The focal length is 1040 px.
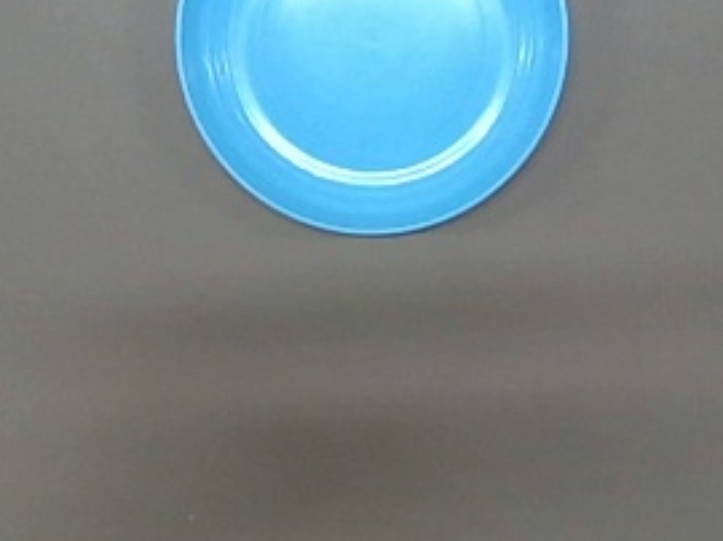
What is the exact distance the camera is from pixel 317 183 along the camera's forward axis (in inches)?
21.27

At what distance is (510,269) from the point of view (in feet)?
1.830

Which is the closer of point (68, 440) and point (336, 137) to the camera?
point (336, 137)

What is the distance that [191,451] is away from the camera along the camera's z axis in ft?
1.907

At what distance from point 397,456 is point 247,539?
0.097 metres

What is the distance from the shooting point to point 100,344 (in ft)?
1.875

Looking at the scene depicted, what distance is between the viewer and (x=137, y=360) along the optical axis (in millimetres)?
573

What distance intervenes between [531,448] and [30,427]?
0.276 meters

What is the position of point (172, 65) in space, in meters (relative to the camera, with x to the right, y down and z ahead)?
(-0.100, -0.108, 0.541)

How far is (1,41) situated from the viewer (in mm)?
541

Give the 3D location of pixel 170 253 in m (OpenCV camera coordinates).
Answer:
(-0.103, -0.010, 0.561)

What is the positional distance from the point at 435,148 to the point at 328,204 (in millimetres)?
63

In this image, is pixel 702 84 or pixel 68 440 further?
pixel 68 440

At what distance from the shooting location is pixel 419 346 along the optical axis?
1.860ft

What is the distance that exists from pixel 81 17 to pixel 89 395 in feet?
0.674

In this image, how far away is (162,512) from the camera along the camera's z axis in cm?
58.9

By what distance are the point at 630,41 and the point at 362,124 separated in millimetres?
146

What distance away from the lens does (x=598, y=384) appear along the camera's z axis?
0.568 meters

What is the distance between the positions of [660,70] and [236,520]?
0.335 metres

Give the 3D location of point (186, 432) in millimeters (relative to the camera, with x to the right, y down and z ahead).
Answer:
(-97, 88, 579)
